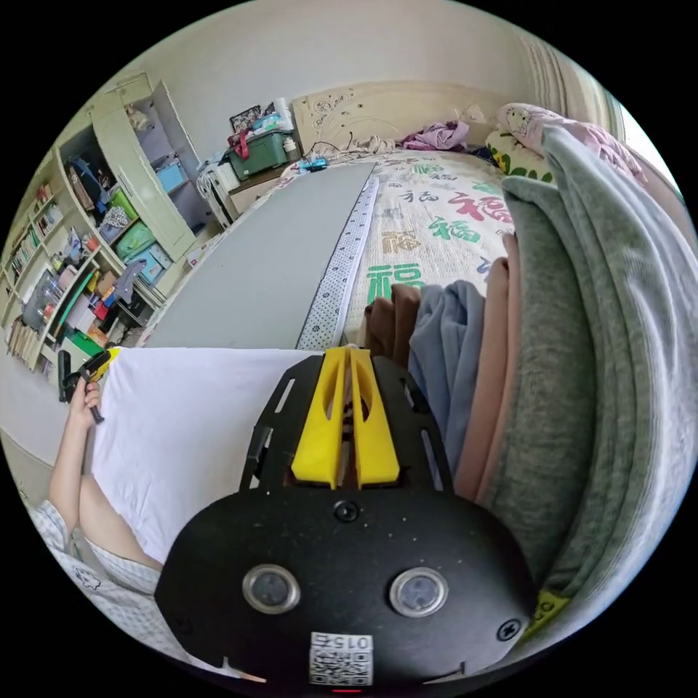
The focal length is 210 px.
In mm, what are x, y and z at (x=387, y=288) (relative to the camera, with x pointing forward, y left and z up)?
(435, -96, 148)

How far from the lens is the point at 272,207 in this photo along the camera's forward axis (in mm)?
941

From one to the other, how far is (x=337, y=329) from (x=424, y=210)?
1.930 feet

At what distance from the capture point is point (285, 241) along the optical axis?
0.64 meters

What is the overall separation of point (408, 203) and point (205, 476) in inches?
40.35

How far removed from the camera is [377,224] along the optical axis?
1.945ft

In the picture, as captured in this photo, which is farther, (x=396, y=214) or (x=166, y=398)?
(x=396, y=214)

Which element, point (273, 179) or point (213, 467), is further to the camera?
point (273, 179)

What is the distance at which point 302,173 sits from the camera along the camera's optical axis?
4.627 feet

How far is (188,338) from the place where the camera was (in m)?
0.48

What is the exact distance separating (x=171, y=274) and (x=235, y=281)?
304.2 cm

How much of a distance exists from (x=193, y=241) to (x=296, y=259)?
3420mm

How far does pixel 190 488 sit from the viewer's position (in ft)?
0.89

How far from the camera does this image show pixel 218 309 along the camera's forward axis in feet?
1.69

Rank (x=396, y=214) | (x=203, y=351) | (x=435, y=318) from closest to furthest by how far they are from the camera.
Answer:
(x=435, y=318), (x=203, y=351), (x=396, y=214)

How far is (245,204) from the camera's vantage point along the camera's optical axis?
1893 mm

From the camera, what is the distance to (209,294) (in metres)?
0.57

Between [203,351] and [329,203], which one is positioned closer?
[203,351]

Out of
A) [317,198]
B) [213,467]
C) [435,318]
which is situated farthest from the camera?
[317,198]

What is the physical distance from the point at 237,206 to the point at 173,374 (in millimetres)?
2532

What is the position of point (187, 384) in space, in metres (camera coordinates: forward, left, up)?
(0.394, 0.366, -0.068)

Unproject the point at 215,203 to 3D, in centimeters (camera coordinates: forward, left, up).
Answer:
(193.2, 169.7, 198.2)

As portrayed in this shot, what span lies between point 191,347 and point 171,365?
77mm
